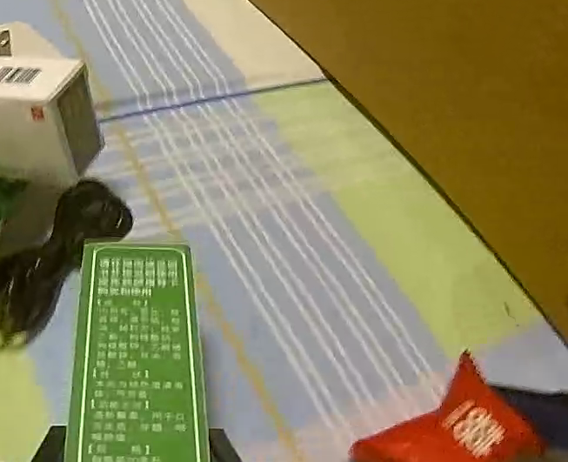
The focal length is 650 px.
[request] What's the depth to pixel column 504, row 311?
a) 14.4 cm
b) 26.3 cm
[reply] b
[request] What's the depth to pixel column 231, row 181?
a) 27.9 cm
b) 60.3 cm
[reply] a
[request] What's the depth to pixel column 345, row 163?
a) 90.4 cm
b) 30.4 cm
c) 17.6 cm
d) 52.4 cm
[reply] b
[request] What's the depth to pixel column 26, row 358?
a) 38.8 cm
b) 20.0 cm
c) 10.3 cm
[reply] b
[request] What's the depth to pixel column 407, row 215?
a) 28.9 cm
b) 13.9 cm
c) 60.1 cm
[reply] a
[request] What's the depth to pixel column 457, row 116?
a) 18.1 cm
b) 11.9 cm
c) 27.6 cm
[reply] c
